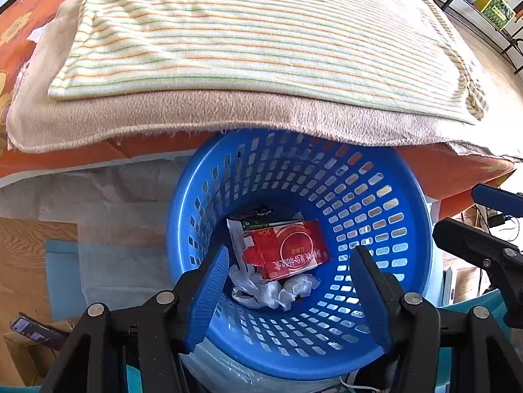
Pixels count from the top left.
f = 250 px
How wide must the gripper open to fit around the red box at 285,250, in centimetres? 7.7 centimetres
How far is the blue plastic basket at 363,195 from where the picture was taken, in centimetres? 31.0 centimetres
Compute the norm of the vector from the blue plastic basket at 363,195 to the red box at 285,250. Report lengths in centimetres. 13.8 centimetres
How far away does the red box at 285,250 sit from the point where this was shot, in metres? 0.355 metres
